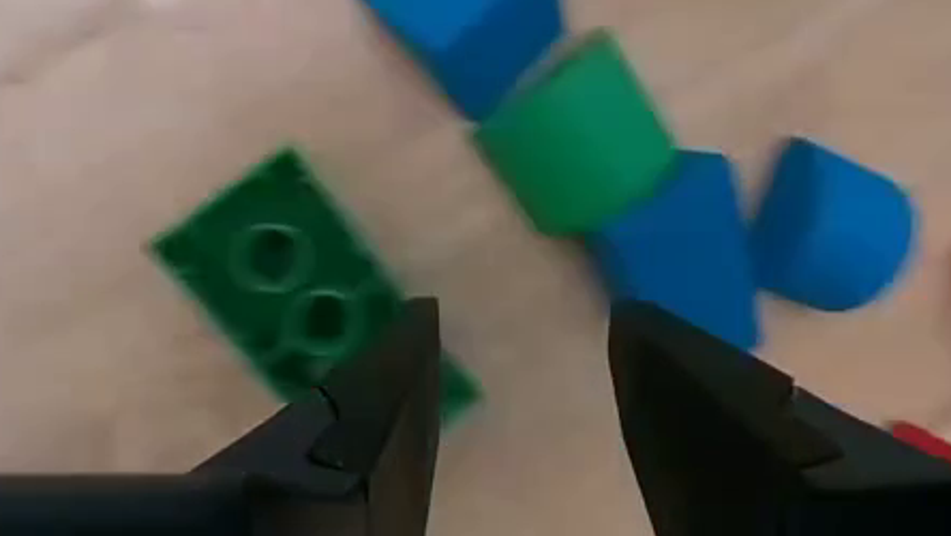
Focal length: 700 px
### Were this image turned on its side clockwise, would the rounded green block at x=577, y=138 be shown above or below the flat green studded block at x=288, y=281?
below

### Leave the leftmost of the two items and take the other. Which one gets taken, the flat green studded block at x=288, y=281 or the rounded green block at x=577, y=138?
the rounded green block

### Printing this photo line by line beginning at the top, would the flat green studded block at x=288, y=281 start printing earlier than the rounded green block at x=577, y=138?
no

